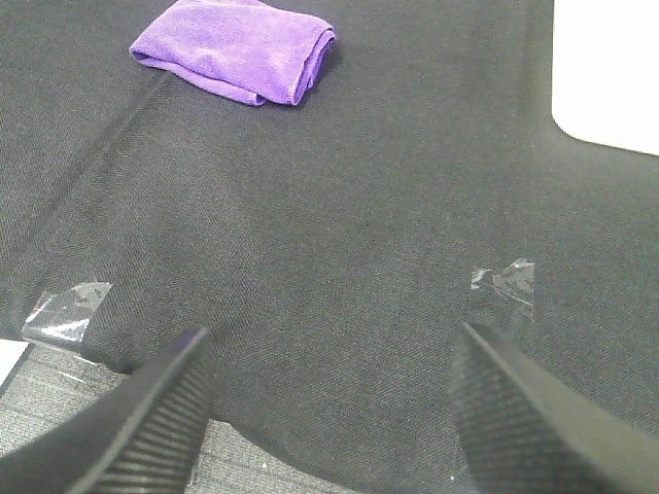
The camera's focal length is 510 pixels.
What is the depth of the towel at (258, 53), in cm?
51.6
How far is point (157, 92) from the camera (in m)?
0.49
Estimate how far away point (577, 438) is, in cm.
7.2
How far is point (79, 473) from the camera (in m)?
0.06
